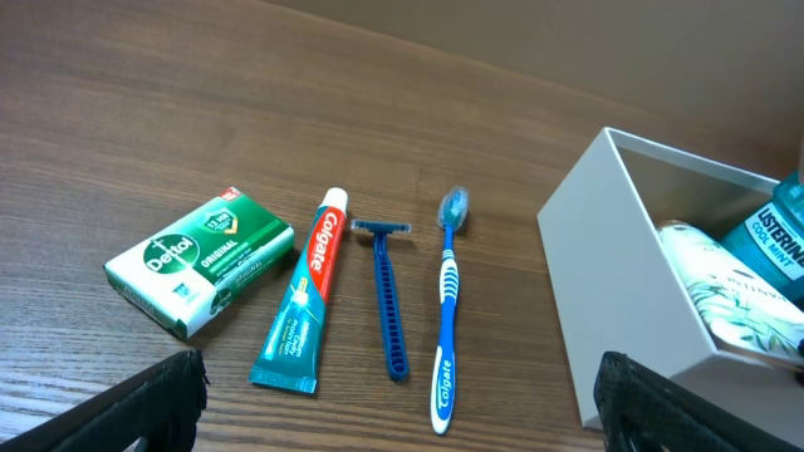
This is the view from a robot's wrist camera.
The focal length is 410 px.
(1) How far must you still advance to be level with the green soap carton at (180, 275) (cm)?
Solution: 10.9
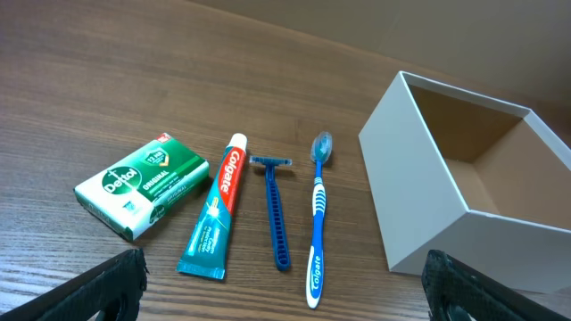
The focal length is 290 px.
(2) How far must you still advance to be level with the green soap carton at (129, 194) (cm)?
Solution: 11.0
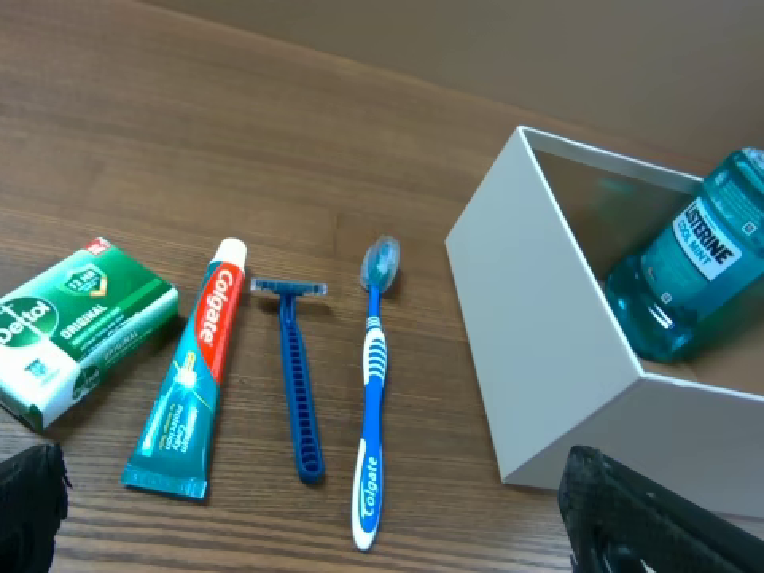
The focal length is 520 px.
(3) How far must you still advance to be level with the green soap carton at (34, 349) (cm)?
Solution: 10.9
